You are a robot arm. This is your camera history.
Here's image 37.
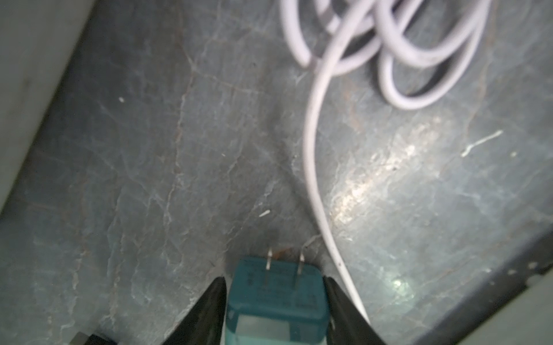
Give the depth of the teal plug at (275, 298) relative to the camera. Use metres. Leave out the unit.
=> 0.076
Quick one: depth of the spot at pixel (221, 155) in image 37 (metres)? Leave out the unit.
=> 0.081
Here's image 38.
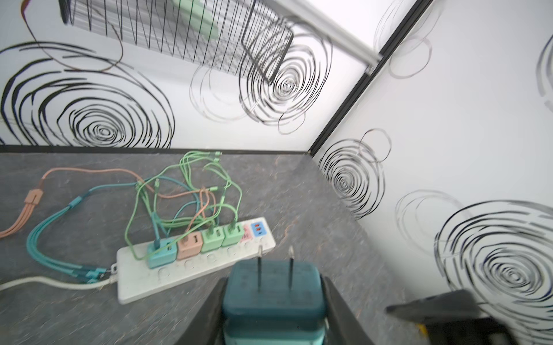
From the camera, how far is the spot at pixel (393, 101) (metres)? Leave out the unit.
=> 0.684
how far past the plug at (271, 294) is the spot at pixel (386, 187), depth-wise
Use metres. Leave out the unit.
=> 0.637
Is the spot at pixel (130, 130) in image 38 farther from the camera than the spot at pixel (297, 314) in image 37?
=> yep
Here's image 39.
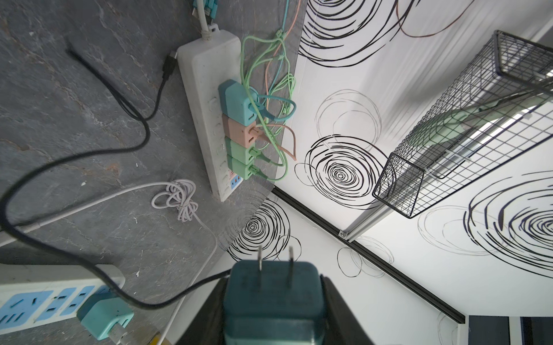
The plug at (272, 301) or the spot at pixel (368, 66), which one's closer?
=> plug at (272, 301)
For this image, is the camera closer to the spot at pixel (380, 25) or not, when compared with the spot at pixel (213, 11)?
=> nope
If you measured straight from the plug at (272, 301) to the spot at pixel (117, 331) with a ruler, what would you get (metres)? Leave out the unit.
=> 0.278
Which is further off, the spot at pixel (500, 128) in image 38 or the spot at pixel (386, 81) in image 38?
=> spot at pixel (386, 81) in image 38
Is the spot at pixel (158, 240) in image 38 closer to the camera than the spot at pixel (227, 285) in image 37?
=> nope
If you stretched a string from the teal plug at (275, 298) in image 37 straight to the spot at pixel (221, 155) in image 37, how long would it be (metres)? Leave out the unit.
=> 0.058
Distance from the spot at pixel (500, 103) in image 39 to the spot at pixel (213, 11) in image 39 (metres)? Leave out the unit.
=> 0.437
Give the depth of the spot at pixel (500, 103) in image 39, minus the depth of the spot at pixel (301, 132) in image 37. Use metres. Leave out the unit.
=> 0.225
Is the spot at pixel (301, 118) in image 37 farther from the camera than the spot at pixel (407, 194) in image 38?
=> nope
